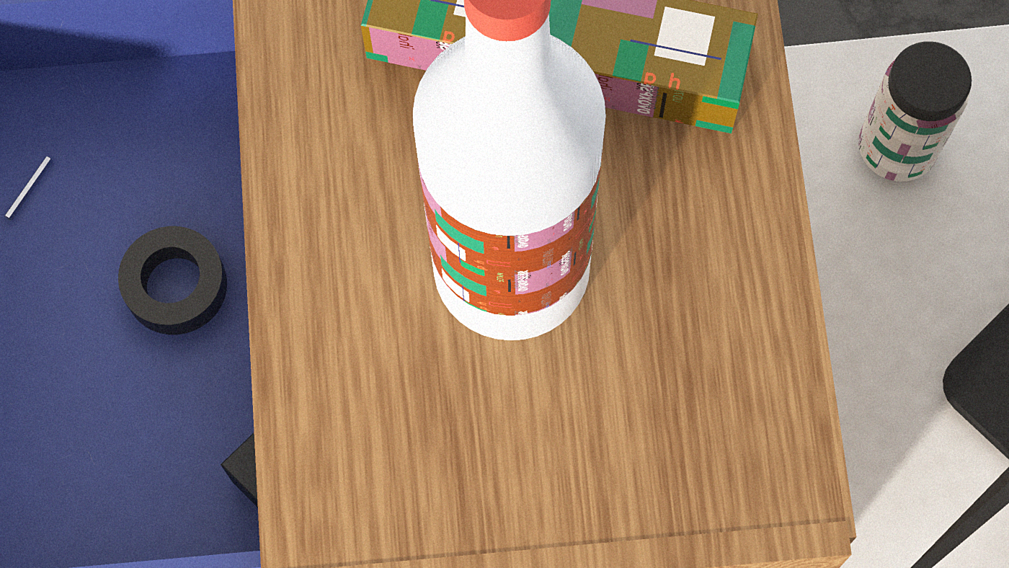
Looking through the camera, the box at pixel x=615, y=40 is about 927 mm away.
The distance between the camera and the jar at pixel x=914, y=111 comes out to 1352 mm.
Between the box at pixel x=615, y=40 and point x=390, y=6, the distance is 110 mm.
